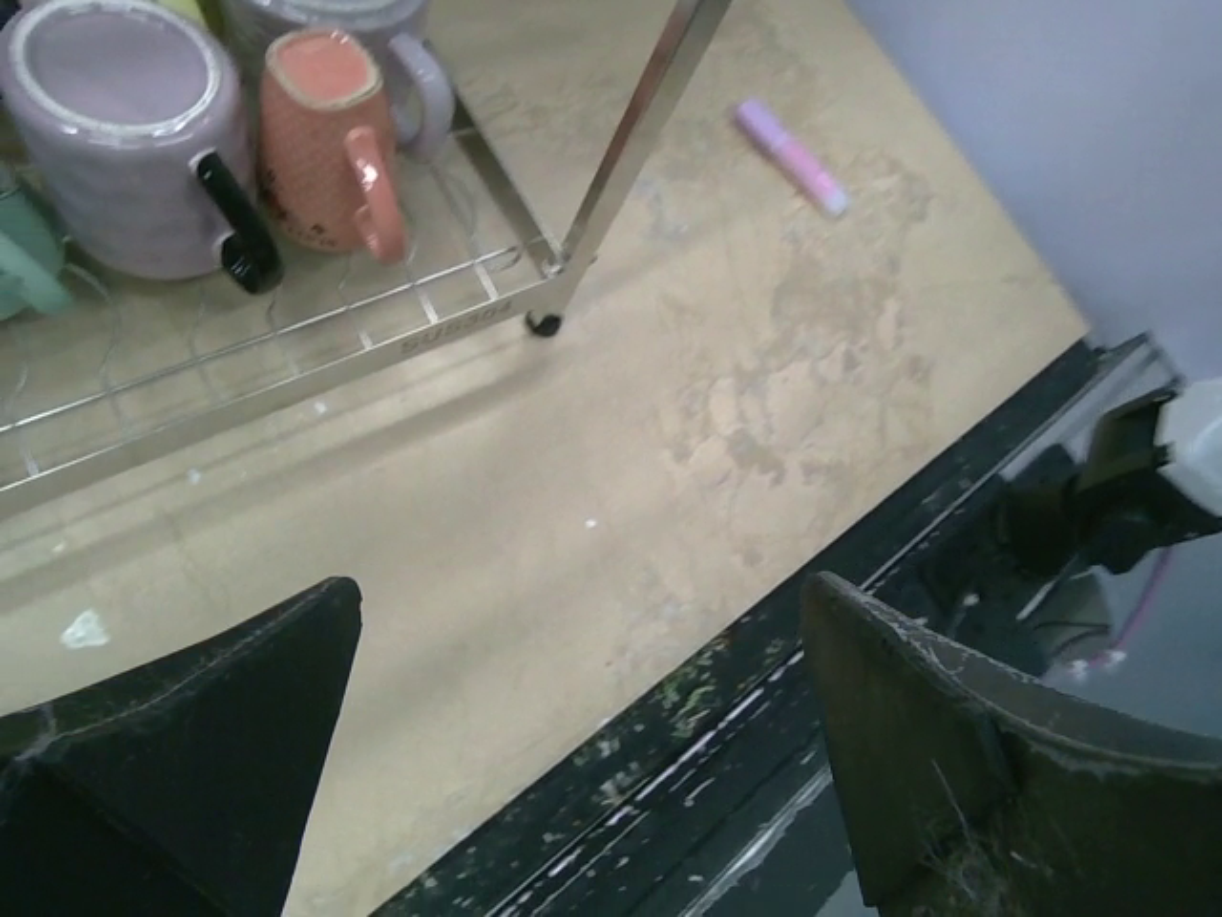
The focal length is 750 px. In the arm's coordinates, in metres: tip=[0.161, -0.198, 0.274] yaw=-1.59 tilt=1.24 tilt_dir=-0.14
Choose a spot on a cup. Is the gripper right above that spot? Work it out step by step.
Cup: pixel (426, 85)
Spot straight below the gripper: (426, 697)
Offset right in the picture ≈ -0.040 m
Offset up in the picture ≈ 0.275 m
Picture right, in the arm's axes = (cos(yaw), sin(yaw)) = (cos(-1.59), sin(-1.59)) = (-0.019, -1.000)
Picture up, in the arm's axes = (-sin(yaw), cos(yaw)) = (1.000, -0.019)
Move = offset right × picture right + offset up × picture up = -0.040 × (-0.019, -1.000) + 0.275 × (1.000, -0.019) = (0.276, 0.035) m
Target = tip + move = (0.161, -0.198) + (0.276, 0.035) = (0.437, -0.163) m
Length of the move = √(0.276² + 0.035²) = 0.278 m
Lined up (within 0.02 m)? 0.278 ≥ 0.02, so no
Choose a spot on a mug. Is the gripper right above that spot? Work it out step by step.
Mug: pixel (121, 94)
Spot straight below the gripper: (426, 697)
Offset right in the picture ≈ -0.154 m
Offset up in the picture ≈ 0.212 m
Picture right, in the arm's axes = (cos(yaw), sin(yaw)) = (cos(-1.59), sin(-1.59)) = (-0.019, -1.000)
Picture up, in the arm's axes = (-sin(yaw), cos(yaw)) = (1.000, -0.019)
Move = offset right × picture right + offset up × picture up = -0.154 × (-0.019, -1.000) + 0.212 × (1.000, -0.019) = (0.215, 0.150) m
Target = tip + move = (0.161, -0.198) + (0.215, 0.150) = (0.376, -0.048) m
Length of the move = √(0.215² + 0.150²) = 0.262 m
Lined up (within 0.02 m)? 0.262 ≥ 0.02, so no
